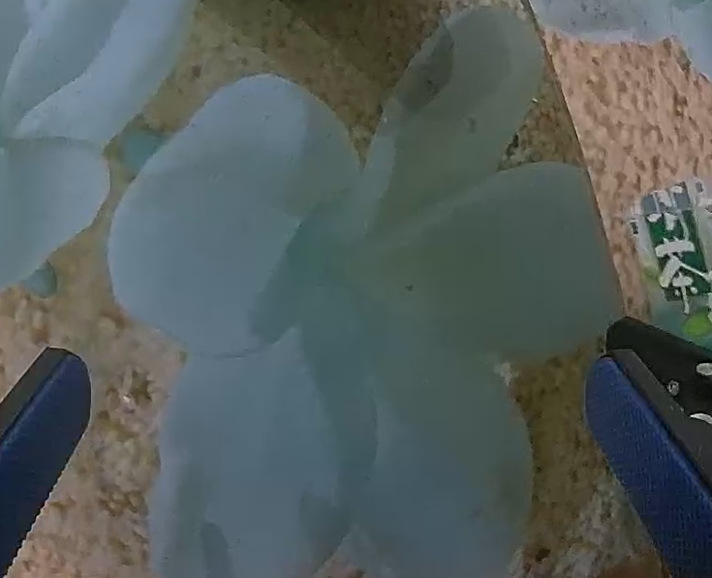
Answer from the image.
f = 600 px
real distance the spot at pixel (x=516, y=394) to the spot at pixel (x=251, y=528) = 10.4 cm.
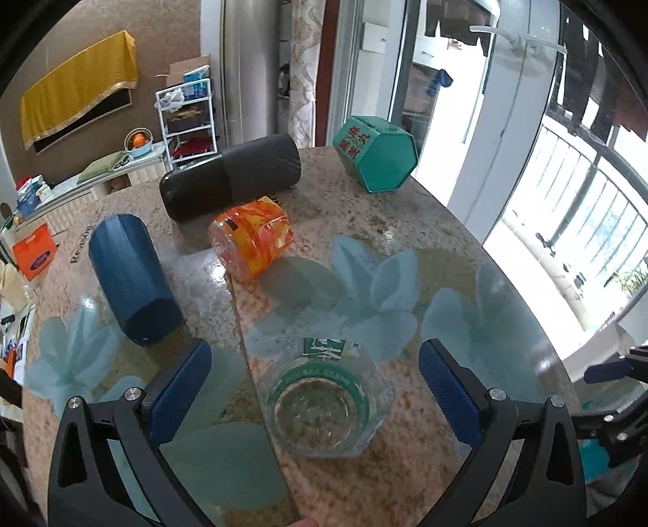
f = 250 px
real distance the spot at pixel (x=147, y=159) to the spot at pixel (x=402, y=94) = 147.5 cm.
